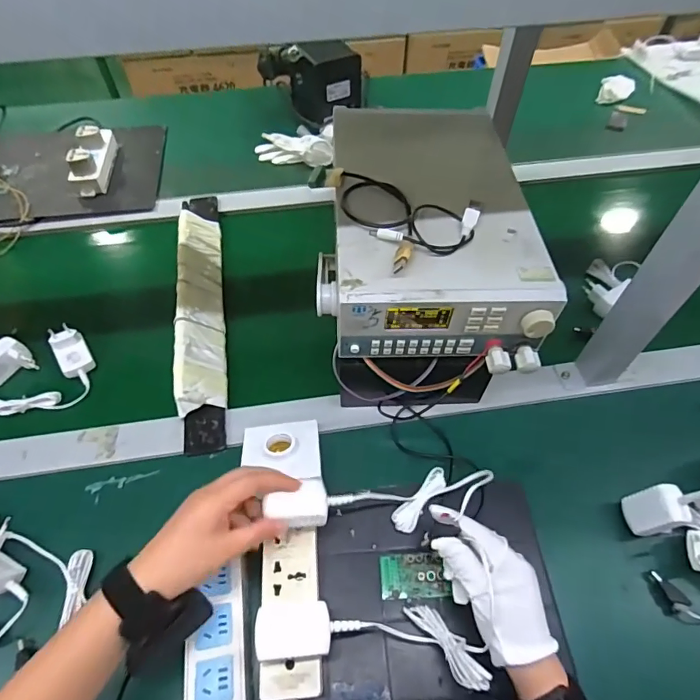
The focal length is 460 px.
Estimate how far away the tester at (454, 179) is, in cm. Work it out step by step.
Edge pixels: (316, 284), (564, 284)
True size ≈ 28.9 cm
Size in pixels = 564 - 316 = 248 px
Distance = focal length × true size / size in pixels = 460 × 28.9 / 248 = 53.6 cm
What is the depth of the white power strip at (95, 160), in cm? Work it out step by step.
Edge pixels: (91, 124), (91, 197)
True size ≈ 13.6 cm
Size in pixels = 197 - 124 = 73 px
Distance = focal length × true size / size in pixels = 460 × 13.6 / 73 = 85.7 cm
